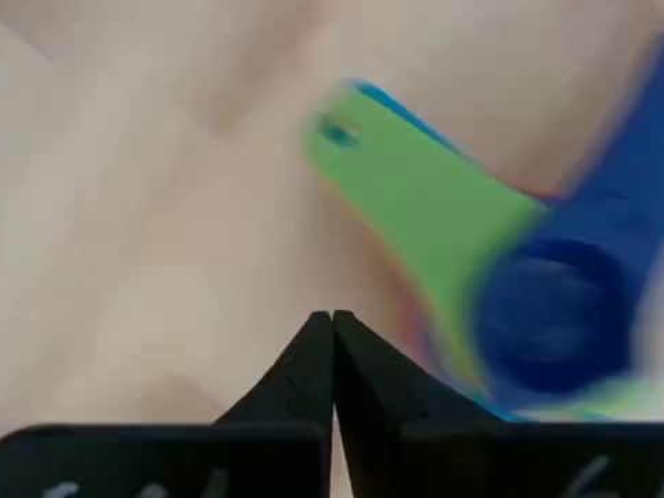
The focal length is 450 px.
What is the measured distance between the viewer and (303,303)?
214 mm

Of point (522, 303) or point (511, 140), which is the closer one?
point (522, 303)

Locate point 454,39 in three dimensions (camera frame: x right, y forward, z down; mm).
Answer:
(55, 209, -95)

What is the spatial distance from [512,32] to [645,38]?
0.060 meters

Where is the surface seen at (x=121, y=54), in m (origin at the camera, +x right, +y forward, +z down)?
(-0.097, 0.198, -0.089)

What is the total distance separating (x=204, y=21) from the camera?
199 millimetres

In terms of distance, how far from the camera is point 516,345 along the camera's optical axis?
15.6cm

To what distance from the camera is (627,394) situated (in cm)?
15.2

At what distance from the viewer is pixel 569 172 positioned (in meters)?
0.218

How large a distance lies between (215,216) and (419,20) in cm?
12.9

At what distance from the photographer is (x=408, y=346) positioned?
220mm

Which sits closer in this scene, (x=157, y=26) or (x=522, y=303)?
(x=522, y=303)

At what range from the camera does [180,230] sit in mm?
206

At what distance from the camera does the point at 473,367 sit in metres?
0.148

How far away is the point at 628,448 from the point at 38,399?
24.6cm

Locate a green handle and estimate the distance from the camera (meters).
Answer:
(415, 194), 0.147 meters

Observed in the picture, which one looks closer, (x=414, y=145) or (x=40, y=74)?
(x=414, y=145)

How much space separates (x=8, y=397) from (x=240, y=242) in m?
0.139
